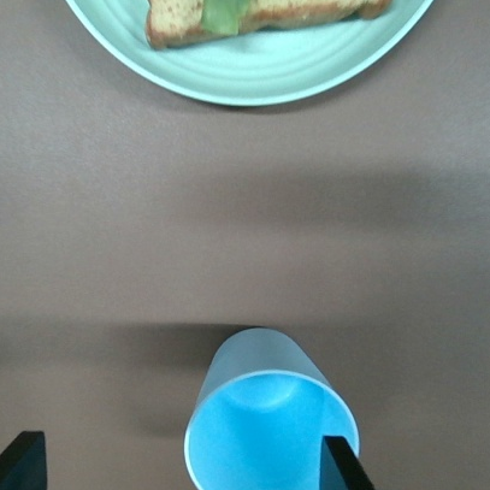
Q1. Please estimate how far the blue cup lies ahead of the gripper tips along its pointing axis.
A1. 0.122 metres

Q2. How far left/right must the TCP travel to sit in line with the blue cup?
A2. Right 0.043 metres

